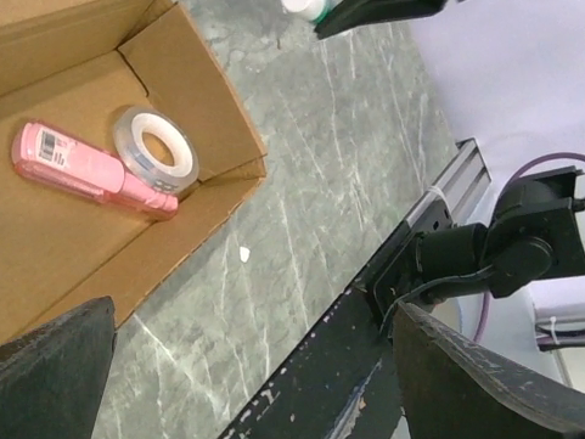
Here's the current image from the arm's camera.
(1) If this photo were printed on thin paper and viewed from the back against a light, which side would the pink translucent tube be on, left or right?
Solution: right
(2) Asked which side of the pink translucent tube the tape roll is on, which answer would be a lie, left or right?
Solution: left
